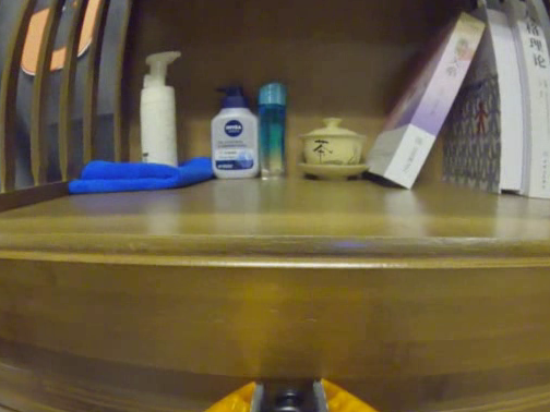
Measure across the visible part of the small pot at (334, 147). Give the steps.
Actual size ≈ 7.4 cm
Edges: (302, 141), (365, 141)
Apparent size = 365 - 302 = 63 px
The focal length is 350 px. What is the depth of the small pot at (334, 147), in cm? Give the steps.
Distance = focal length · actual size / apparent size = 350 · 7.4 / 63 = 41.1 cm
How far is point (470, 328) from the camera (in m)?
0.126
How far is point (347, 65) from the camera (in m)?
0.417
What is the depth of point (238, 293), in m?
0.127
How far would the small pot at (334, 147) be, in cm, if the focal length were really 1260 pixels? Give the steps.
Distance = focal length · actual size / apparent size = 1260 · 7.4 / 63 = 148.0 cm
